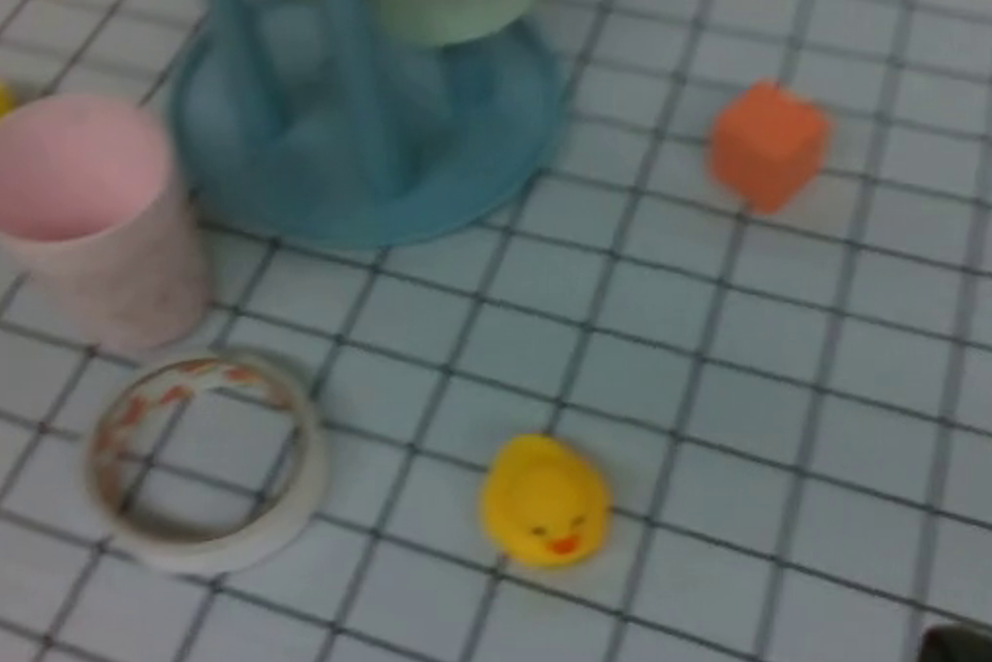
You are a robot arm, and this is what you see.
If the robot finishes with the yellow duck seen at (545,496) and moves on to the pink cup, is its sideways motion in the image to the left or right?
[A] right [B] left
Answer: [B]
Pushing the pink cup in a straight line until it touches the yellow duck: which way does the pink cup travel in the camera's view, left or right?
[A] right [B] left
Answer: [A]
